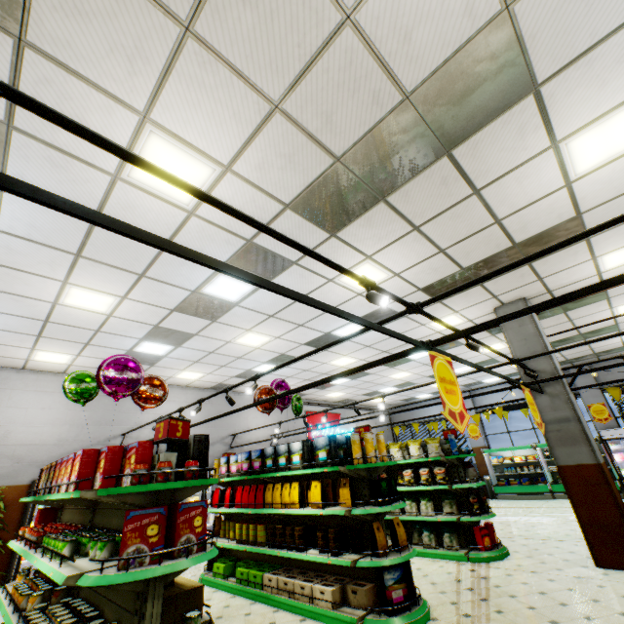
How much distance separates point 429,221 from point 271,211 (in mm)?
2316

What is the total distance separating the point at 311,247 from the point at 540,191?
325 cm

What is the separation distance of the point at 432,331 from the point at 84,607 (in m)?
8.17

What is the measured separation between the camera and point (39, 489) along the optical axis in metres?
4.42

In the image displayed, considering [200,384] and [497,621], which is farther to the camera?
[200,384]

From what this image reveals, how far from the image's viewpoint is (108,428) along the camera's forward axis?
9.18 metres

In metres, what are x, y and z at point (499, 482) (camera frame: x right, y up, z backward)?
(8.53, -7.73, -14.17)

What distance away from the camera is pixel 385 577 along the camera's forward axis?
4184 mm

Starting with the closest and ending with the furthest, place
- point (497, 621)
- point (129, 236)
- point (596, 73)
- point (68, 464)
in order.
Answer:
point (129, 236) → point (596, 73) → point (68, 464) → point (497, 621)

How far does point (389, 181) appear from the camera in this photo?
388 cm

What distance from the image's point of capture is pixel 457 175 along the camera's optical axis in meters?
3.89

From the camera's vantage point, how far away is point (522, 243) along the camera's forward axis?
529 centimetres

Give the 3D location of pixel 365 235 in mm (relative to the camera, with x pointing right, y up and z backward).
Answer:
(808, 1163, -4742)

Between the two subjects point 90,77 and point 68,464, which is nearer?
point 90,77

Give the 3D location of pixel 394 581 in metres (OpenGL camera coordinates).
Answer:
(1.11, -3.64, -4.21)

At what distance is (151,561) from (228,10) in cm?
432

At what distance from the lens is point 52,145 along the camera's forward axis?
10.2ft

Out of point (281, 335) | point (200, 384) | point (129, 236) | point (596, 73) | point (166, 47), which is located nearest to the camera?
point (129, 236)

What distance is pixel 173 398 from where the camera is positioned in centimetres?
1079

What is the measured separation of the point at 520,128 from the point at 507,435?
85.7 m

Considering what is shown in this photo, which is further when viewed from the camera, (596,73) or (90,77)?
(596,73)

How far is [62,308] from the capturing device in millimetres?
5828

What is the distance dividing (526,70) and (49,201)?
3.88m
